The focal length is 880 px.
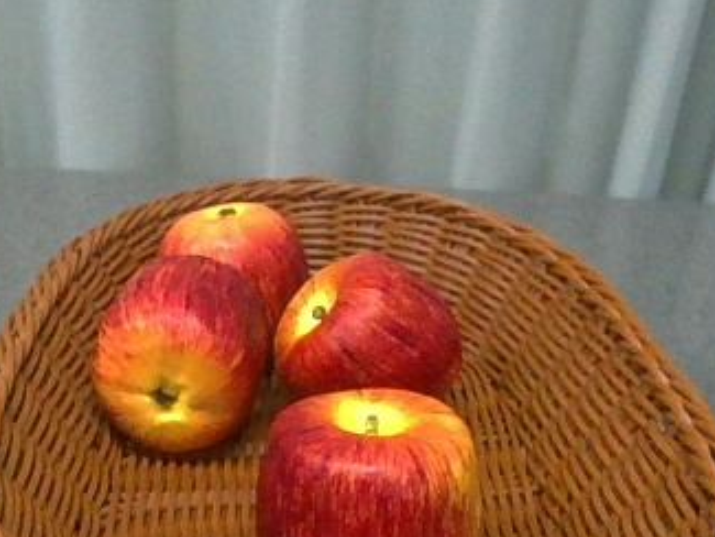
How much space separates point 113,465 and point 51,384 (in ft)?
0.125

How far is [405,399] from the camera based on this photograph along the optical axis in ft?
0.864

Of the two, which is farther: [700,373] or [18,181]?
[18,181]

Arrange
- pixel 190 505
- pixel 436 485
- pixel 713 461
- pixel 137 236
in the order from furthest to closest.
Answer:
pixel 137 236, pixel 190 505, pixel 713 461, pixel 436 485

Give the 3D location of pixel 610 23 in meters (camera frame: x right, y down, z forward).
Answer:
(0.176, -0.172, 0.662)

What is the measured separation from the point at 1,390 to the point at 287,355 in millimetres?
108

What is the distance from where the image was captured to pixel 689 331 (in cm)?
49.6

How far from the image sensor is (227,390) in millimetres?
311

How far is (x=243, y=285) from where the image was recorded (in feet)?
1.099

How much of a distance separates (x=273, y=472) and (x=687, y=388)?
0.144 m

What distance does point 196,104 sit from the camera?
2.254ft

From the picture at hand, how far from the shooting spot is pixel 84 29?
623 mm

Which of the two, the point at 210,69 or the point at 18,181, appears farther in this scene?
the point at 210,69

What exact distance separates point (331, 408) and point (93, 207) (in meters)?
0.380

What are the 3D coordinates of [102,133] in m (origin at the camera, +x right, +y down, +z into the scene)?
(-0.193, -0.102, 0.657)

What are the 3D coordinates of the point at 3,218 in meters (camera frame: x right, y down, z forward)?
(-0.232, -0.033, 0.558)

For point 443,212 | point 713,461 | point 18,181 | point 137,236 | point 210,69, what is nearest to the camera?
point 713,461

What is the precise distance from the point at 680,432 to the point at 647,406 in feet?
0.073

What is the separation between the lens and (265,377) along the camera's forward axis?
1.182ft

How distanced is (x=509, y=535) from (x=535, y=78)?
1.417 ft

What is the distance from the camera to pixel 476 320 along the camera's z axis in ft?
1.378

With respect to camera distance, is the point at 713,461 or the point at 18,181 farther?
the point at 18,181

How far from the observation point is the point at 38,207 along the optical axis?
579mm
